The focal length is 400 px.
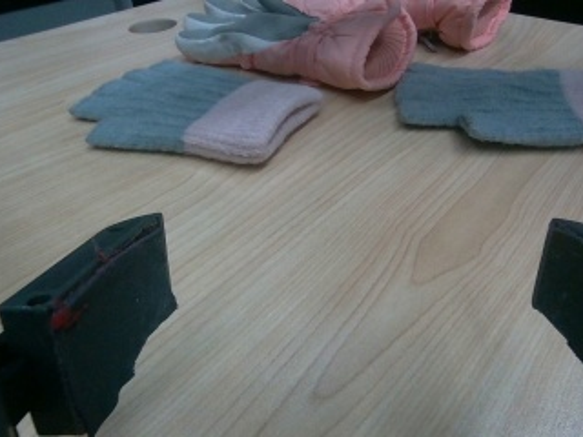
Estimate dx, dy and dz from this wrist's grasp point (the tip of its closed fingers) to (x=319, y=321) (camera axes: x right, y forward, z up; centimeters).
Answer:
(-0.6, 3.2, -3.0)

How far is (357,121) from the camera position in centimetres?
25.1

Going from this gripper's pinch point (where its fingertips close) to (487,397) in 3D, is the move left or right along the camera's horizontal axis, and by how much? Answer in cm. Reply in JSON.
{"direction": "right", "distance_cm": 4.4}

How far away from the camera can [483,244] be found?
165 millimetres

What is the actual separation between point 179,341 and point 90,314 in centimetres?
8.1

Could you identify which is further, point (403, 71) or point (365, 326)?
point (403, 71)

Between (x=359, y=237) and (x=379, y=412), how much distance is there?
0.247 feet

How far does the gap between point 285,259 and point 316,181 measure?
56 millimetres

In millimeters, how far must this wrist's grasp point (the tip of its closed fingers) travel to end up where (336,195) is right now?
86

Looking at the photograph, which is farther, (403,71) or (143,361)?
(403,71)

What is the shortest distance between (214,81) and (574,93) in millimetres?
234

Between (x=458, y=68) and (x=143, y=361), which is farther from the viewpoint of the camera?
(x=458, y=68)

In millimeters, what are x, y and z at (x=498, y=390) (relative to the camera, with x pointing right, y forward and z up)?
(65, 120, -54)

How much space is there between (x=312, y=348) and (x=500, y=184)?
0.130m

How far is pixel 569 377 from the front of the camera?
0.396 ft

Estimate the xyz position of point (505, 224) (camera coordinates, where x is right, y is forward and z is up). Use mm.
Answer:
(97, 173, -3)

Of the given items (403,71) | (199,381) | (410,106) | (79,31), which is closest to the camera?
(199,381)

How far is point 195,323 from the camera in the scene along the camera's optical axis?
14.8cm

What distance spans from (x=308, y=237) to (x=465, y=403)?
8.9 cm

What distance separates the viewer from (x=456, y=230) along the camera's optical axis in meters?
0.173

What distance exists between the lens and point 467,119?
22.3 cm

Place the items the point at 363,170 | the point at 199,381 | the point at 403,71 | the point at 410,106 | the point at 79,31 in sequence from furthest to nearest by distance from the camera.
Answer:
the point at 79,31 → the point at 403,71 → the point at 410,106 → the point at 363,170 → the point at 199,381

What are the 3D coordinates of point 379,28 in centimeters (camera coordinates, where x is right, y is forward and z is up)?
(5.6, 24.8, 12.1)

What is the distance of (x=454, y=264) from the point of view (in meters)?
0.158

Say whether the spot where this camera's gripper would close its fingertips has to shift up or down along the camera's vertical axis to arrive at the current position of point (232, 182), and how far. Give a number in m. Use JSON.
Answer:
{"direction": "up", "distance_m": 0.026}

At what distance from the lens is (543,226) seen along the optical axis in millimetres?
171

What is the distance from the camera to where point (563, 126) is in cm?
21.0
